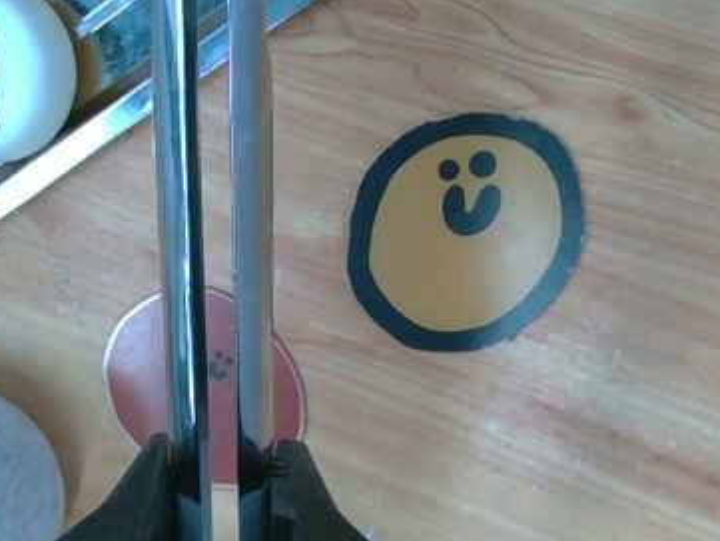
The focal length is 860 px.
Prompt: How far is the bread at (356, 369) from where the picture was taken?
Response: The camera can't see the bread from here.

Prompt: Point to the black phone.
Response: This photo doesn't show any black phone.

Prompt: distance camera the yellow smiley disc at (465, 232)
Response: 32 cm

